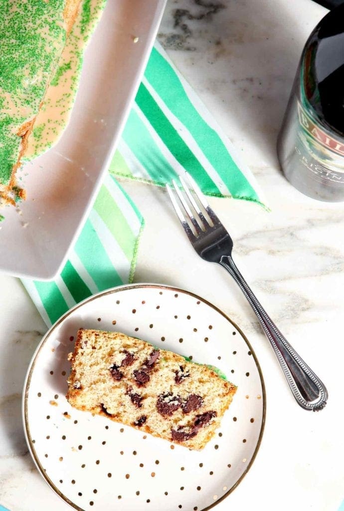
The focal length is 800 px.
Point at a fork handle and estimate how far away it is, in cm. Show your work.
Location: (283, 350)
Endpoints: (224, 255), (320, 408)
Size in pixels = √((320 - 224)² + (408 - 255)²) = 181 px
Physical size ≈ 11.8 cm
Depth = focal length · physical size / size in pixels = 800 · 11.8 / 181 = 52.2 cm
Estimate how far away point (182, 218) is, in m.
0.519
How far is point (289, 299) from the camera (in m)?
0.528
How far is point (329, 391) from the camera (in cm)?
52.4
